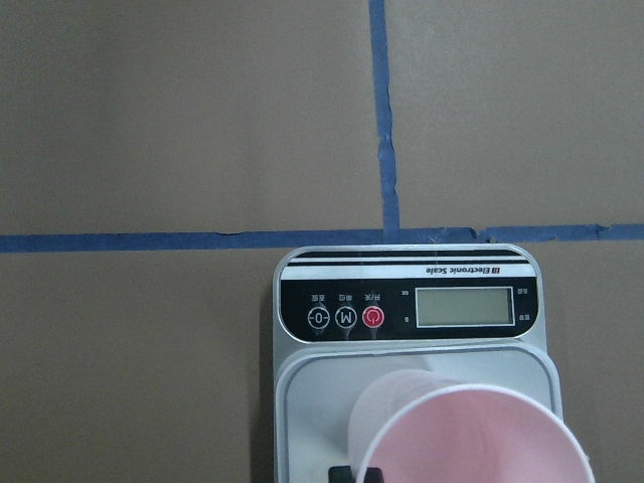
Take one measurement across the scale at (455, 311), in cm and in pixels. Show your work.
Actual size ≈ 14.1 cm
Opposite edges: (274, 365), (551, 360)
Size in pixels = √((551 − 274)² + (365 − 360)²) = 277 px
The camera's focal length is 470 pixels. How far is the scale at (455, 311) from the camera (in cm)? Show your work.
Distance from the camera = focal length × actual size ÷ size in pixels = 470 × 14.1 ÷ 277 = 23.9 cm
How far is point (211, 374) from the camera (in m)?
0.260
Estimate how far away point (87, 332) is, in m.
0.258
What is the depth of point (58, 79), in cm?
27.4
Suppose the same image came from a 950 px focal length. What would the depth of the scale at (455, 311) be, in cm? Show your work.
Distance from the camera = focal length × actual size ÷ size in pixels = 950 × 14.1 ÷ 277 = 48.4 cm
